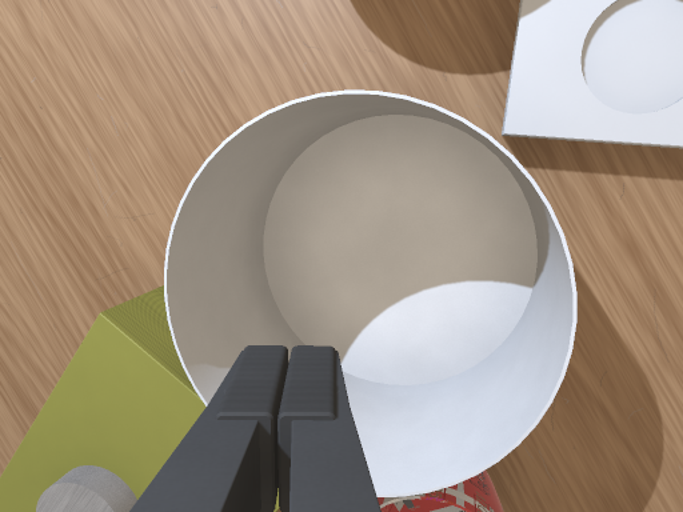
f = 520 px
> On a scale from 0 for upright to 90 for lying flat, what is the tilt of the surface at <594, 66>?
90°
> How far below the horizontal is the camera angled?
72°
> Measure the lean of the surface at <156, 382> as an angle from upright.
90°
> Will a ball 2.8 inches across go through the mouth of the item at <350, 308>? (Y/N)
Y
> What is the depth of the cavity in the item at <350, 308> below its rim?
3.9 inches
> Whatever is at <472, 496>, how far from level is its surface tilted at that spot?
87°
